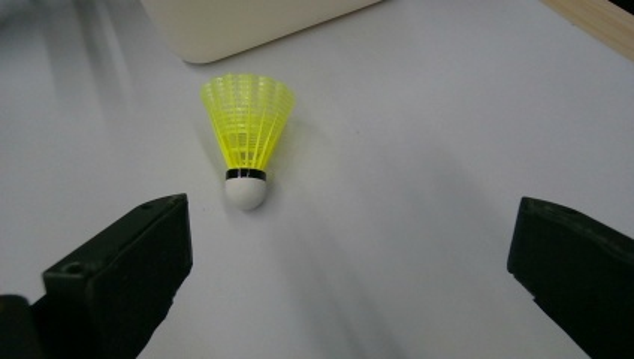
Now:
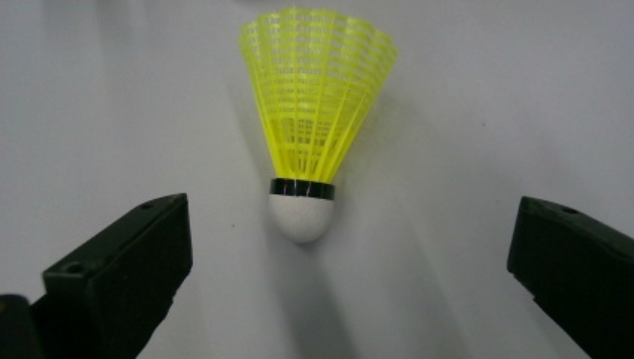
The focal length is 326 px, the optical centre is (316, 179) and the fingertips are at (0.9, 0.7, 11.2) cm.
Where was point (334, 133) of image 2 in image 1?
[260, 140]
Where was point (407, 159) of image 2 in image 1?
[312, 157]
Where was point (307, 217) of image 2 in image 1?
[249, 190]
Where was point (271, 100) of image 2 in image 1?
[221, 125]
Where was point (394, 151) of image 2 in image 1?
[304, 153]
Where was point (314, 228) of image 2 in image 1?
[255, 197]
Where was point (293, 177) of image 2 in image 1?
[238, 167]
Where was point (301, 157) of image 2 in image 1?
[242, 155]
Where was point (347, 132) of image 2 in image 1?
[268, 139]
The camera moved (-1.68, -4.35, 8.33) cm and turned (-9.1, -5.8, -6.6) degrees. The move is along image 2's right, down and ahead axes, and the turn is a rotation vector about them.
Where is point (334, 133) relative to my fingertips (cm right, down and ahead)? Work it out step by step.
Match in image 1: (260, 140)
Lens distortion: small
Without the rotation = (260, 140) rotated by (9.1, 5.8, 6.6) degrees = (300, 82)
Parallax in y = 82 − 133 = -51 px
Pixels from centre = 82 − 179 = -97 px
Depth = (focal length × move down − pixels from centre × move ahead) ÷ parallax = (326 × (-4.35) − (-97) × 8.33) ÷ (-51) = (-1418.1 − (-808.01)) ÷ (-51) = -610.09 ÷ (-51) = 12.0 cm
Right of the camera = (x − centre x) × depth ÷ focal length = (334 − 316) × 12.0 ÷ 326 = 0.7 cm
Down from the camera = (y − centre y) × depth ÷ focal length = (133 − 179) × 12.0 ÷ 326 = -1.7 cm
From the fingertips = (right, down, depth) − fingertips = (0.7, -1.7, 12.0) − (0.9, 0.7, 11.2) = (-0.2, -2.4, 0.8) cm
Between the fingers? no
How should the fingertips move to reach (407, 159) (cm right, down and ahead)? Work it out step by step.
Match in image 1: (312, 157)
Lens distortion: small
Without the rotation = (312, 157) rotated by (9.1, 5.8, 6.6) degrees = (351, 105)
Parallax in x = 351 − 407 = -56 px
Pixels from centre = 351 − 316 = 35 px
Depth = (focal length × move right − pixels from centre × move ahead) ÷ parallax = (326 × (-1.68) − 35 × 8.33) ÷ (-56) = (-547.68 − 291.55) ÷ (-56) = -839.23 ÷ (-56) = 15.0 cm
Right of the camera = (x − centre x) × depth ÷ focal length = (407 − 316) × 15.0 ÷ 326 = 4.2 cm
Down from the camera = (y − centre y) × depth ÷ focal length = (159 − 179) × 15.0 ÷ 326 = -0.9 cm
From the fingertips = (right, down, depth) − fingertips = (4.2, -0.9, 15.0) − (0.9, 0.7, 11.2) = (3.3, -1.6, 3.8) cm
Between the fingers? no
